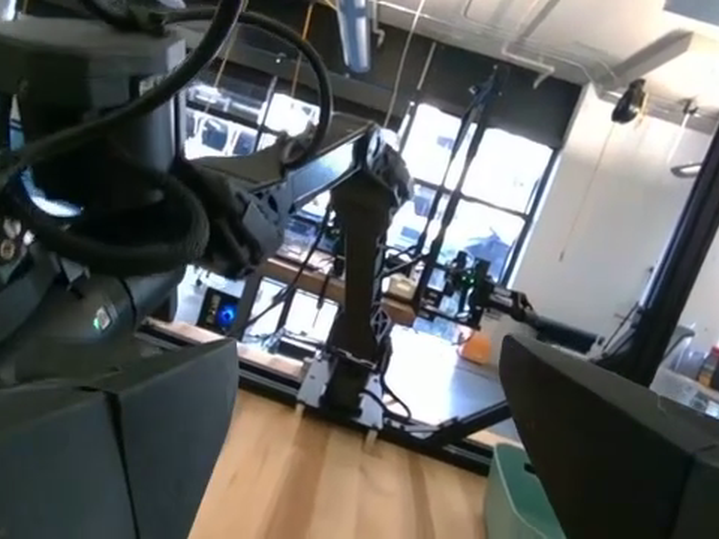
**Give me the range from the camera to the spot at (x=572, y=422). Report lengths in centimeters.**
around 8.2 cm

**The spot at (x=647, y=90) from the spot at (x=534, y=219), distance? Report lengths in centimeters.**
around 148.2 cm

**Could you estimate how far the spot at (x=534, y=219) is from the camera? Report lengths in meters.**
around 4.743 m

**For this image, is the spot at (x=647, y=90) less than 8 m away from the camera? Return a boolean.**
true

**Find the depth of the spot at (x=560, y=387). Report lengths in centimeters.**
around 8.5 cm

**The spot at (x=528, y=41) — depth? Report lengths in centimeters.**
around 442.3 cm

